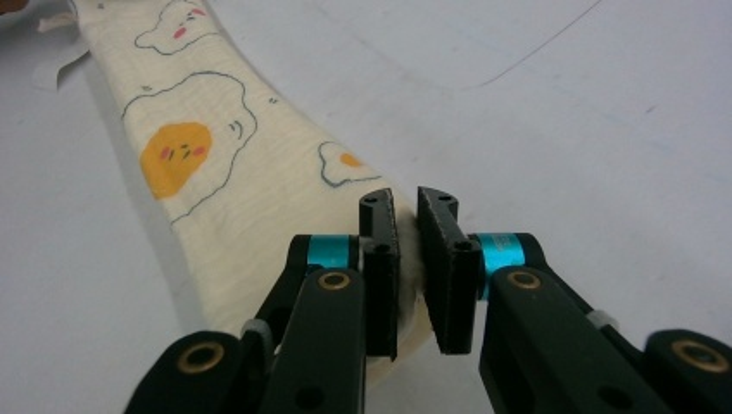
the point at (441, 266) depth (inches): 3.3
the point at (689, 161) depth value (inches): 5.3
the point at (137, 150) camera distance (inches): 7.4
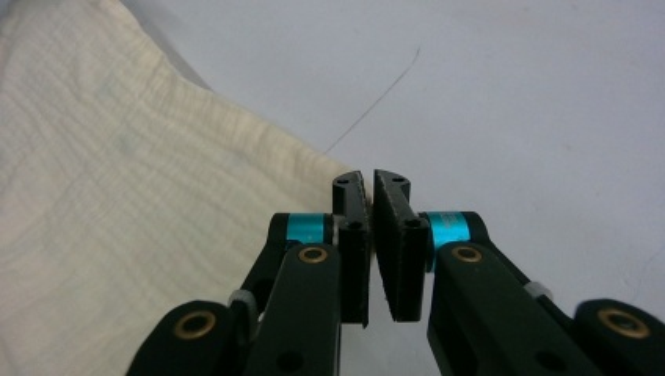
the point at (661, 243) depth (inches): 4.8
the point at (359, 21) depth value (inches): 8.2
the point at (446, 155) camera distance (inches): 6.1
